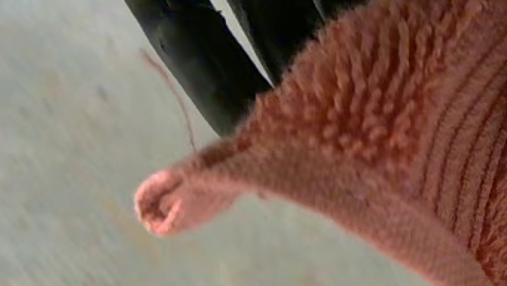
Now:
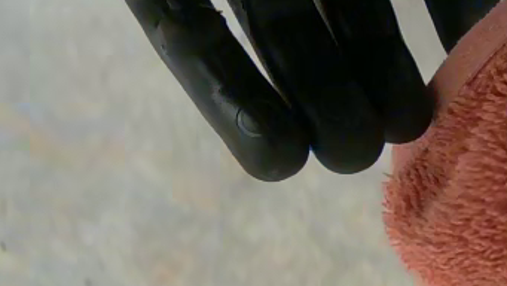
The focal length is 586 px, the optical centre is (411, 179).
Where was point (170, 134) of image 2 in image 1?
[252, 249]
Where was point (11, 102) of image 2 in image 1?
[122, 192]
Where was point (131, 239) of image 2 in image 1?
out of view
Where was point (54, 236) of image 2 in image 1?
out of view
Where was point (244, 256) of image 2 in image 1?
out of view
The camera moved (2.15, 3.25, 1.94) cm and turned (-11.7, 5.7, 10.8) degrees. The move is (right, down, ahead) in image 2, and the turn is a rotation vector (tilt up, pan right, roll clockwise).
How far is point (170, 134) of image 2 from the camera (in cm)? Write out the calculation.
In image 1: (252, 249)
Lens distortion: small
Without the rotation = (252, 249) rotated by (11.7, -5.7, -10.8) degrees = (194, 165)
Disparity in y = 165 - 134 = 31 px
Pixels from centre = 165 - 179 = -14 px
Depth = (focal length * move down - pixels from centre * move ahead) / disparity = (586 * 3.25 - (-14) * 1.94) / 31 = (1904.5 - (-27.16)) / 31 = 1931.66 / 31 = 62.3 cm
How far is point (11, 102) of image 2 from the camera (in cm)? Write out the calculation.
In image 1: (122, 192)
Lens distortion: too large to triangulate
Estimated depth ≈ 60.2 cm
